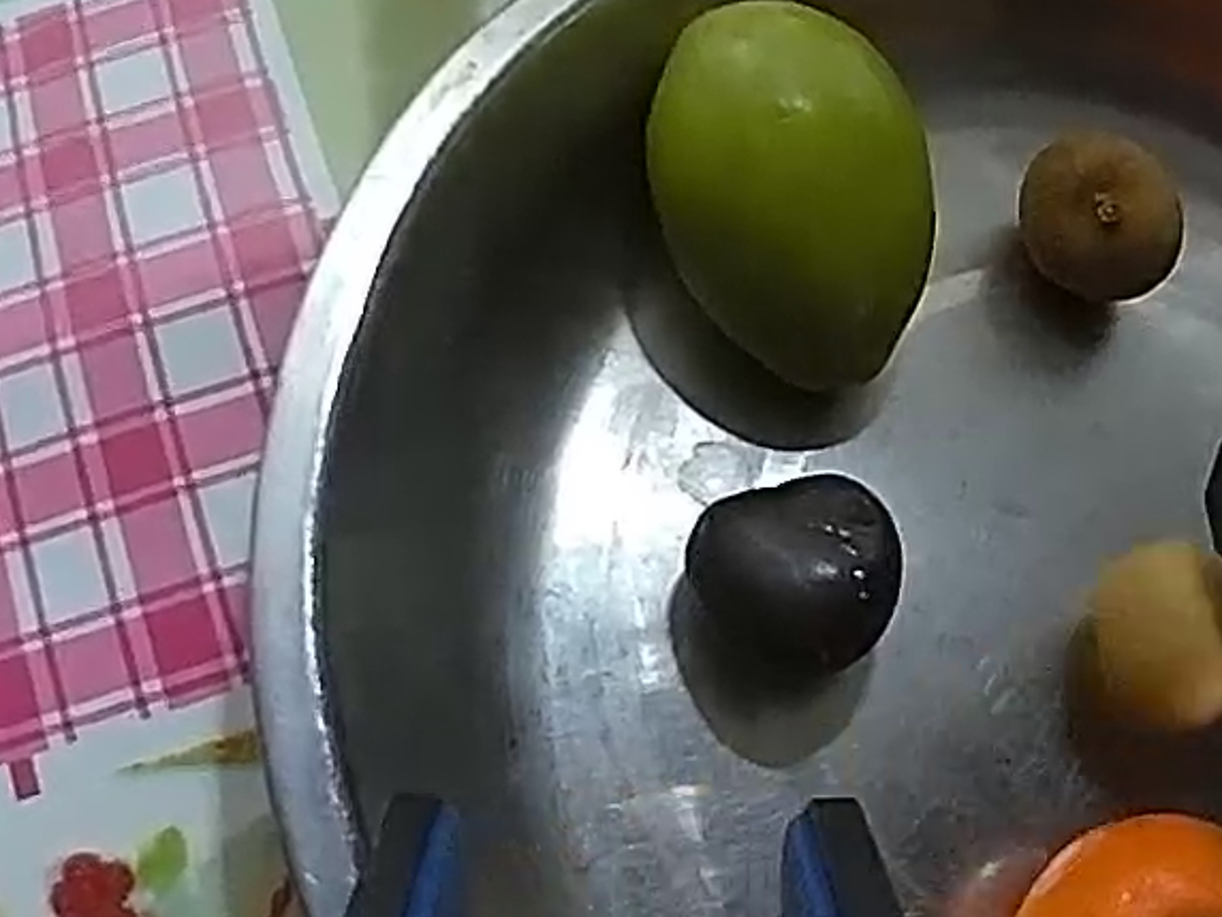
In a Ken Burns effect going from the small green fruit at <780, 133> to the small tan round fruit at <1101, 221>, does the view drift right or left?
Right.
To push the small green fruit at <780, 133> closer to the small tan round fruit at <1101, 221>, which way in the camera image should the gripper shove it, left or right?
Right.
